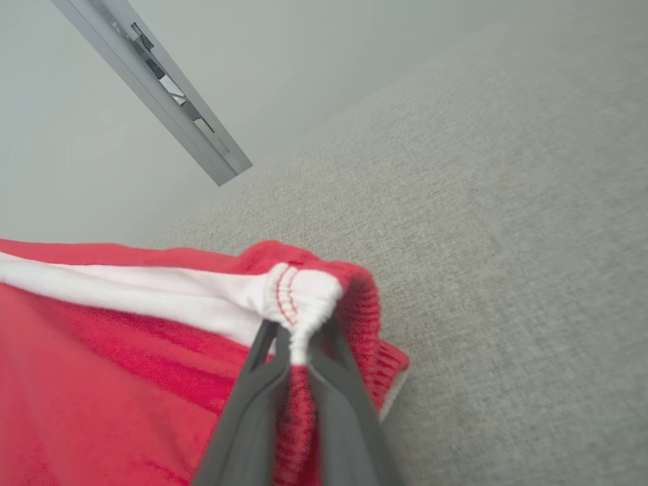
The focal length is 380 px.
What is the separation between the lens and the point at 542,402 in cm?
9.5

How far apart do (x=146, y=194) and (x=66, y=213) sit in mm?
161

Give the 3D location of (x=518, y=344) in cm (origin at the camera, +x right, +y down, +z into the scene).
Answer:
(5.3, 2.8, 10.7)

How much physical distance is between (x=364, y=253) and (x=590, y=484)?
10.2 centimetres

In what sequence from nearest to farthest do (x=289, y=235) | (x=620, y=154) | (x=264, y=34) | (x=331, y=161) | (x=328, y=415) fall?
1. (x=328, y=415)
2. (x=620, y=154)
3. (x=289, y=235)
4. (x=331, y=161)
5. (x=264, y=34)

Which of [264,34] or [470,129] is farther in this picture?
[264,34]

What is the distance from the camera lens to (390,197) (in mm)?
183

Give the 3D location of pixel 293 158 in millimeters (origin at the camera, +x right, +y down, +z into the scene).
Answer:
(-24, -64, 288)

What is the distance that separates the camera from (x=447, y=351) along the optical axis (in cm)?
11.5

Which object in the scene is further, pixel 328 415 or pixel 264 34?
pixel 264 34

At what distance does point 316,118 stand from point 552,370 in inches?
21.44

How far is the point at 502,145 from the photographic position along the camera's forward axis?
0.557 feet

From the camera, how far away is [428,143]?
0.657 feet

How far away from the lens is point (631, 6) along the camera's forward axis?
20.0cm

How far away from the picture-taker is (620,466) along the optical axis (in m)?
0.080

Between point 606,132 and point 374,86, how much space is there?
0.458m

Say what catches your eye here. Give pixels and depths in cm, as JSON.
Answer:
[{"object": "grey metal rail", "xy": [149, 73], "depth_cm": 52.7}]

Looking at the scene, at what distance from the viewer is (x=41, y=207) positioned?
637 mm
